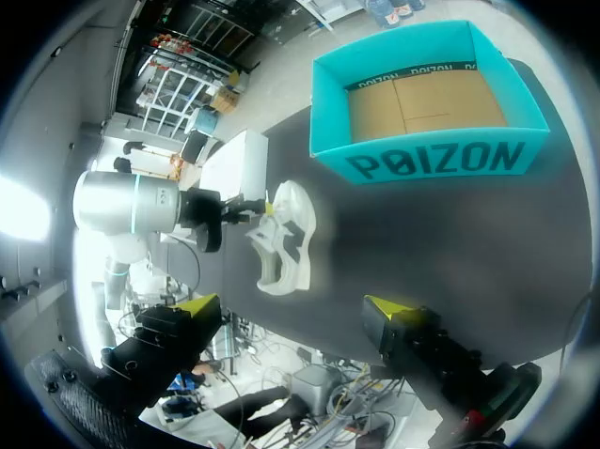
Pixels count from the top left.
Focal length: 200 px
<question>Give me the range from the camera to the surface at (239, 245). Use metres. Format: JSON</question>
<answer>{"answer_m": 0.706}</answer>
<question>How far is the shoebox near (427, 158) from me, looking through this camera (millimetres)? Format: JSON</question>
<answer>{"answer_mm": 249}</answer>
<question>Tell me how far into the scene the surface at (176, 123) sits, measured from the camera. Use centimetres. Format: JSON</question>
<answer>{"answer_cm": 377.1}</answer>
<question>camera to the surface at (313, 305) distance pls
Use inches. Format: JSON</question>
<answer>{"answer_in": 18.2}</answer>
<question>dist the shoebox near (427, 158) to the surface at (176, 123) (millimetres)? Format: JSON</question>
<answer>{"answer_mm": 5371}</answer>
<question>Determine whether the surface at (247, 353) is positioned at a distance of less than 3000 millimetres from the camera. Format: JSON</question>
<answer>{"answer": true}</answer>
